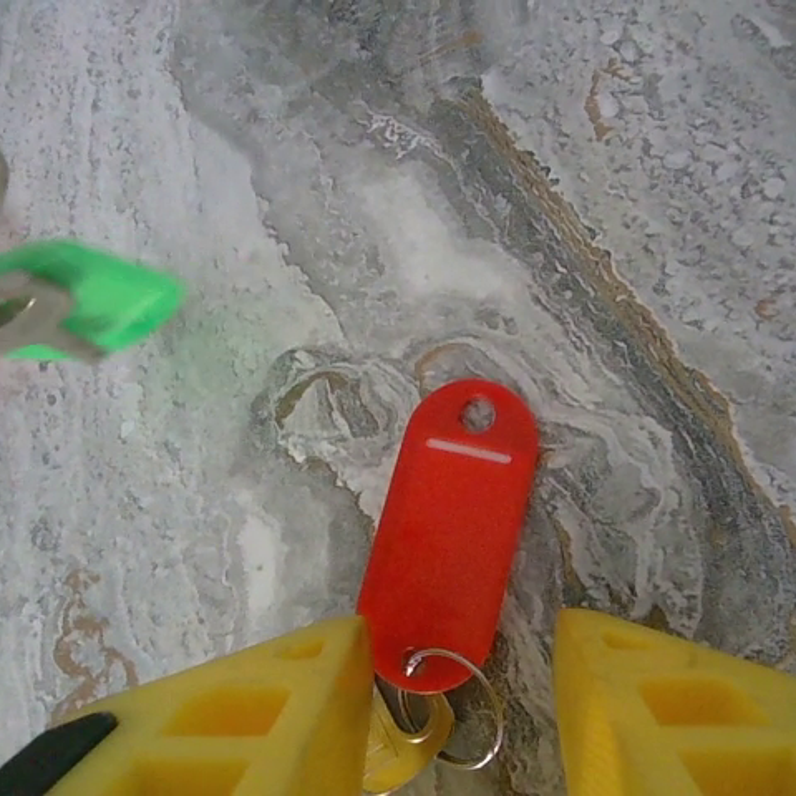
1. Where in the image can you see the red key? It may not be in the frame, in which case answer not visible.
(445, 506)
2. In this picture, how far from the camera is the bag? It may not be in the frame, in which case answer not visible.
not visible
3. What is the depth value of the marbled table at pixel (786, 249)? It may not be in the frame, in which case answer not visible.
about 101 mm
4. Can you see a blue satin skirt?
no
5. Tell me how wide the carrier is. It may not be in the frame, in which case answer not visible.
not visible
